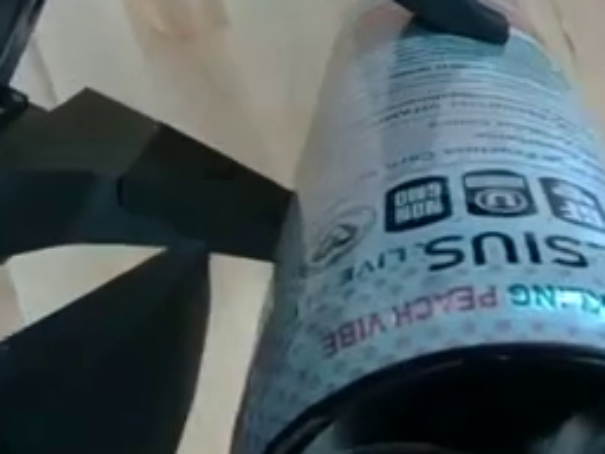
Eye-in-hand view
**Based on this photo, what's the distance between the point at column 376, row 135 and the point at column 339, row 3?
A: 140 millimeters
B: 75 millimeters
C: 262 millimeters**
C: 262 millimeters

**Based on this photo, what's the distance between the point at column 102, row 98 and the point at column 308, row 280?
A: 53 millimeters
B: 90 millimeters
C: 154 millimeters**
B: 90 millimeters

**Based on this photo, what's the distance between the point at column 60, row 351 and the point at column 596, row 46?
A: 83 millimeters
B: 323 millimeters
C: 637 millimeters
D: 164 millimeters**
B: 323 millimeters

**Given the point at column 60, row 351 and the point at column 376, row 135, return the one closer to the camera.
A: the point at column 376, row 135
B: the point at column 60, row 351**
B: the point at column 60, row 351

**In terms of distance from the camera, does the point at column 596, row 46 exceed the point at column 308, row 280?
A: Yes
B: No**
A: Yes

**Distance of the point at column 102, row 98 from the lens?
A: 163 millimeters
B: 84 millimeters
C: 44 millimeters
D: 23 millimeters**
A: 163 millimeters

**Which object lies further away from the lens, the point at column 336, row 445 or the point at column 339, row 3?
A: the point at column 339, row 3
B: the point at column 336, row 445**
A: the point at column 339, row 3

